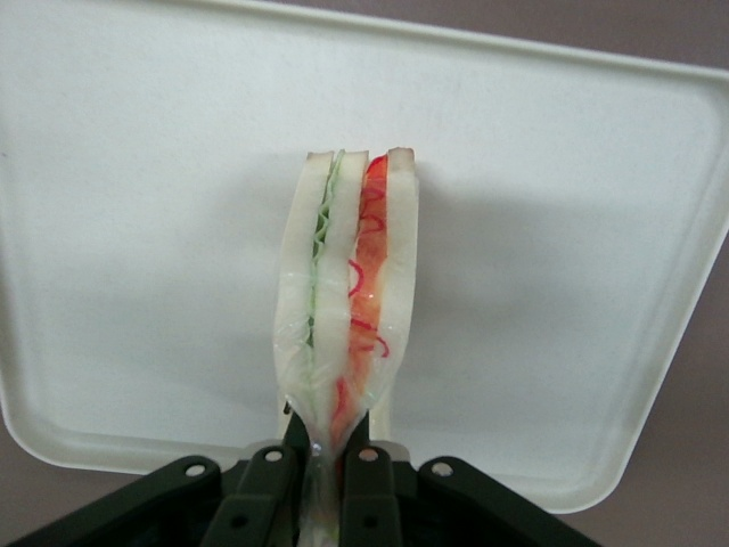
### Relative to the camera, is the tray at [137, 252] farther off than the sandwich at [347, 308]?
yes

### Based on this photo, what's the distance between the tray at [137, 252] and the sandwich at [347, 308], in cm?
14.2

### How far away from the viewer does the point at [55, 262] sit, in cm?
23.8

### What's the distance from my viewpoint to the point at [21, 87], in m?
0.207

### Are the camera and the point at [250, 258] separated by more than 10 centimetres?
yes

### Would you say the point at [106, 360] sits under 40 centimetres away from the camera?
yes

